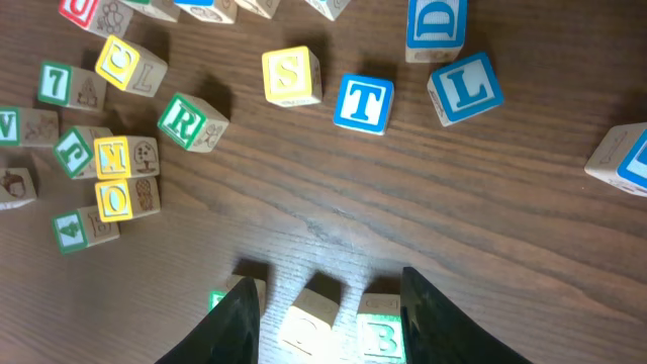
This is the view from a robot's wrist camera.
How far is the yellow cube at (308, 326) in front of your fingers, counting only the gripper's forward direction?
8.1 centimeters

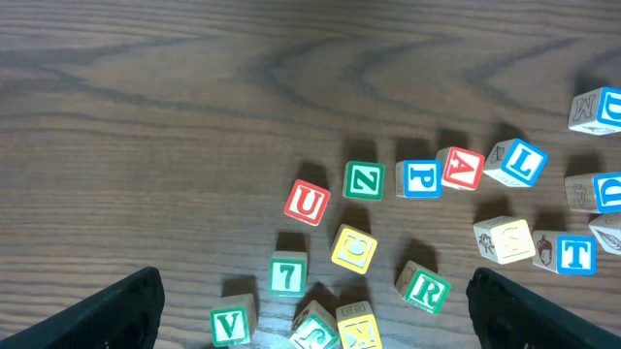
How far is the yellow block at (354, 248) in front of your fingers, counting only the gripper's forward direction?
13.1 centimeters

